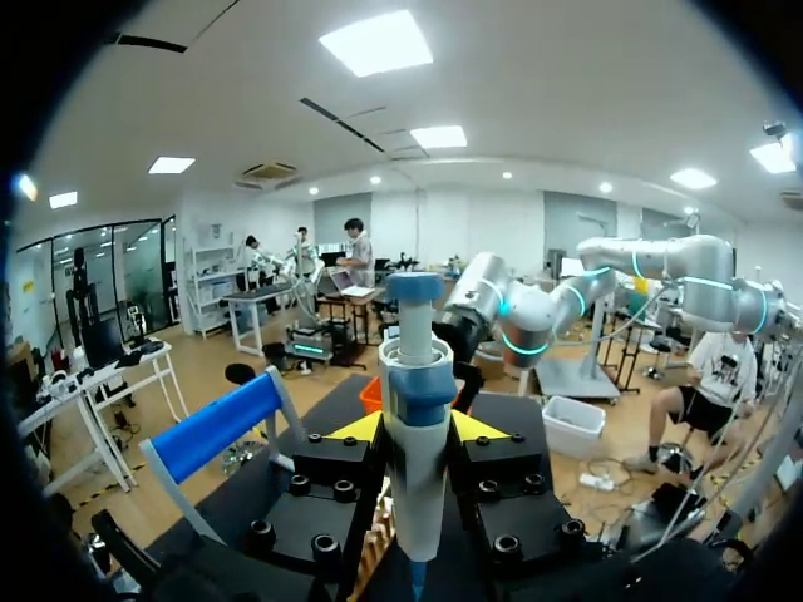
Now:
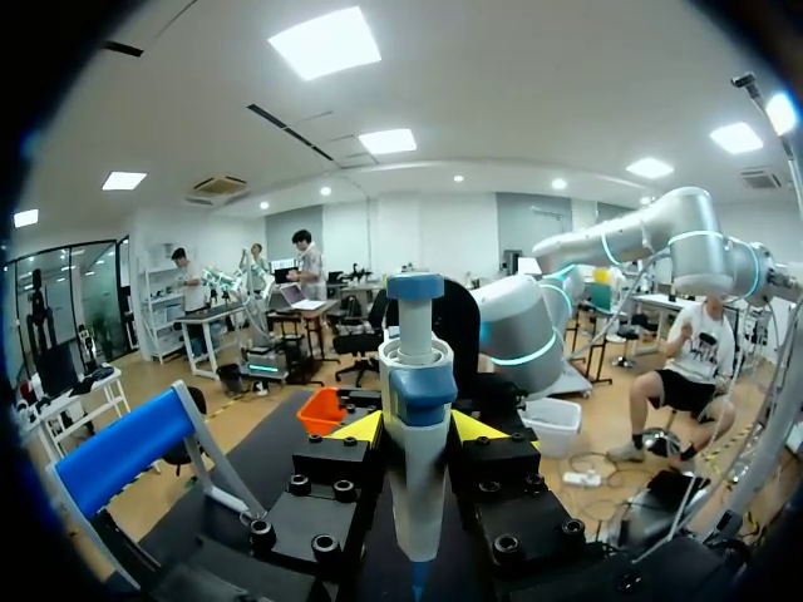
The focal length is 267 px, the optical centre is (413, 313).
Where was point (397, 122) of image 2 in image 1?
[448, 119]
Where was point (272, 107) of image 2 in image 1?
[324, 101]
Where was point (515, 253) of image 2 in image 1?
[559, 254]
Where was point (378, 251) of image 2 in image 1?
[425, 241]
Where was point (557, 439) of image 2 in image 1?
[580, 441]
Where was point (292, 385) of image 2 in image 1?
[335, 367]
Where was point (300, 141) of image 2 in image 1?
[352, 133]
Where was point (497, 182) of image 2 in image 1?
[545, 181]
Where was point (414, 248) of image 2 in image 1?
[461, 241]
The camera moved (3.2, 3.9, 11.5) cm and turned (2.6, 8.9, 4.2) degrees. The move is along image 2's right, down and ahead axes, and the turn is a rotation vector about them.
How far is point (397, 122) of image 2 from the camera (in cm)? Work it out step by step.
In image 1: (448, 119)
Lens distortion: too large to triangulate
Depth by eye ≈ 224.5 cm
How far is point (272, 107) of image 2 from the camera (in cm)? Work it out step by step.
In image 1: (324, 101)
Lens distortion: too large to triangulate
Depth by eye ≈ 153.0 cm
